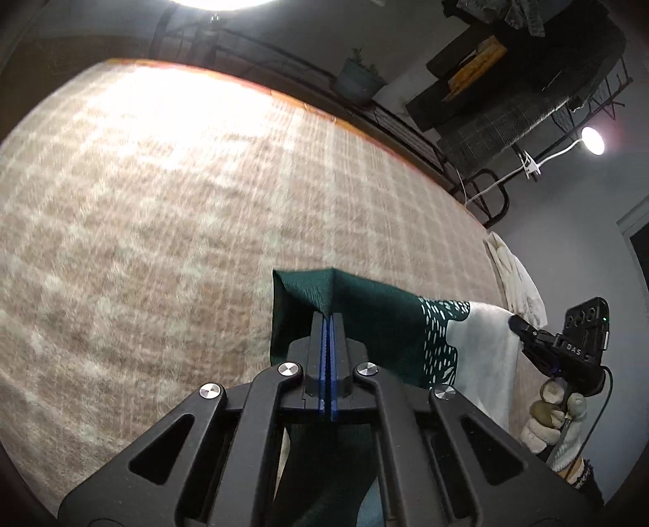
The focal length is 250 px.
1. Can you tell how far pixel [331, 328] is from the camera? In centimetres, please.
About 11.4 cm.
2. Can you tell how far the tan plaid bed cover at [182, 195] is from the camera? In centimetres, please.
About 16.2 cm.
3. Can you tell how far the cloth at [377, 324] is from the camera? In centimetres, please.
About 15.2 cm.
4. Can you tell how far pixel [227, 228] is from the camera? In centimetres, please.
About 17.1 cm.
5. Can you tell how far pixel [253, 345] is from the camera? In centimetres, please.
About 14.4 cm.
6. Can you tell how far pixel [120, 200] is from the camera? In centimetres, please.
About 13.4 cm.
